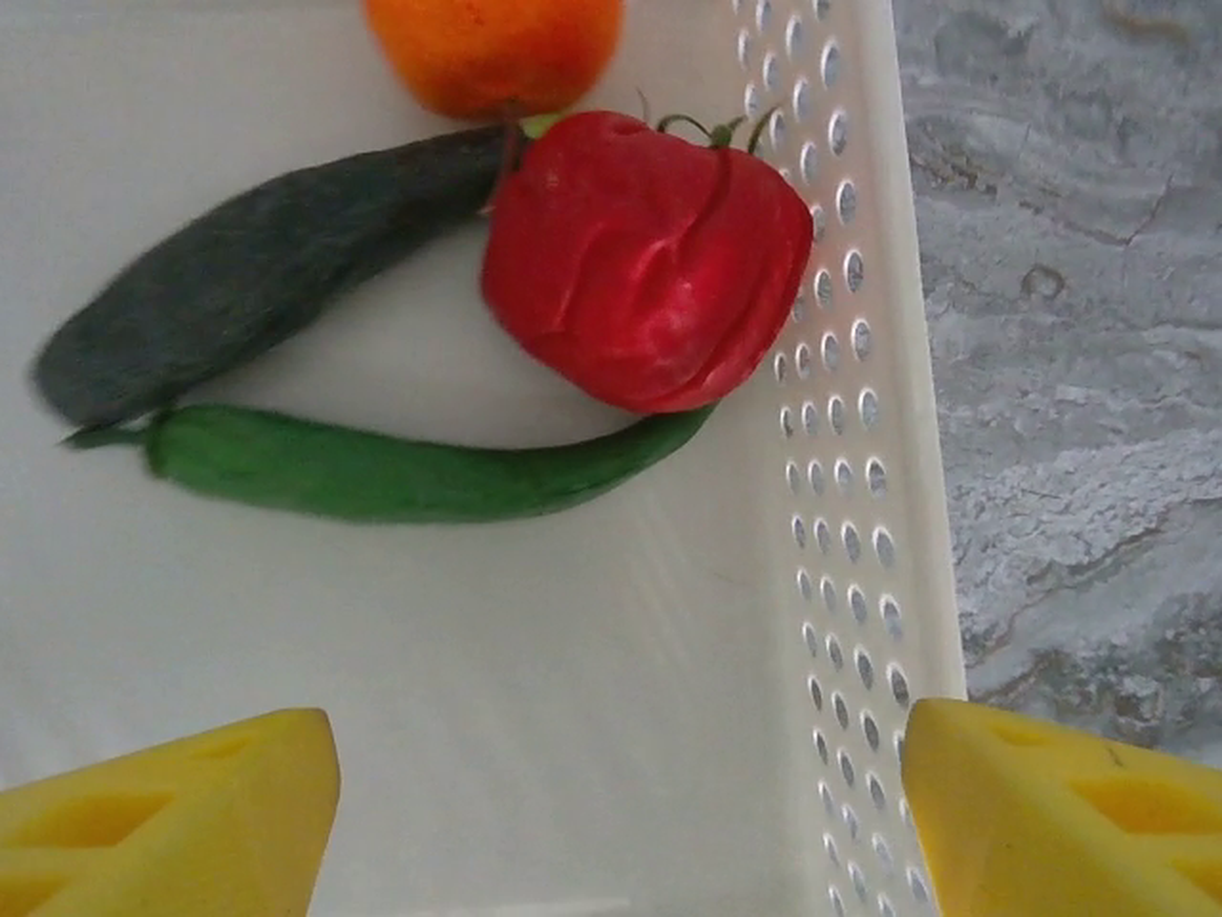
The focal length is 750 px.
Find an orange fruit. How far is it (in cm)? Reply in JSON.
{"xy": [493, 39], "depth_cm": 16.5}
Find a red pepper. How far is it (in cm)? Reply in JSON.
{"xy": [640, 258], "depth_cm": 14.8}
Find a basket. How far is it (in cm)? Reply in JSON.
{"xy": [841, 480], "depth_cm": 17.2}
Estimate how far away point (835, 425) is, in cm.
17.2
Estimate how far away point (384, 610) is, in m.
0.208
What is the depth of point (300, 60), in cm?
20.6
